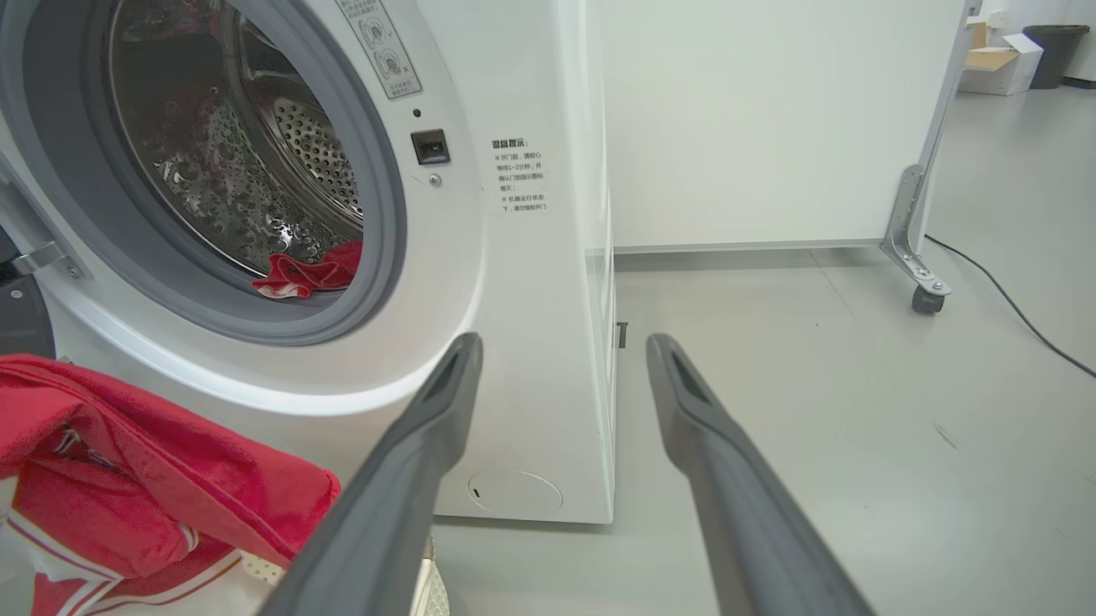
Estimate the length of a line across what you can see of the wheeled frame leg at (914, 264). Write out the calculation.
Physical size ≈ 23.9 cm
Edge pixels: (898, 189), (925, 313)
Size in the image = √((925 − 898)² + (313 − 189)²) = 127 px
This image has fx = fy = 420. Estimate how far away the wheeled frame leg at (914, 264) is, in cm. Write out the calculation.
Distance = focal length × physical size / size in the image = 420 × 23.9 / 127 = 79.0 cm
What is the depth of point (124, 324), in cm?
40.3
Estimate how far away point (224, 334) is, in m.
0.395
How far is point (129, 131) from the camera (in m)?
0.373
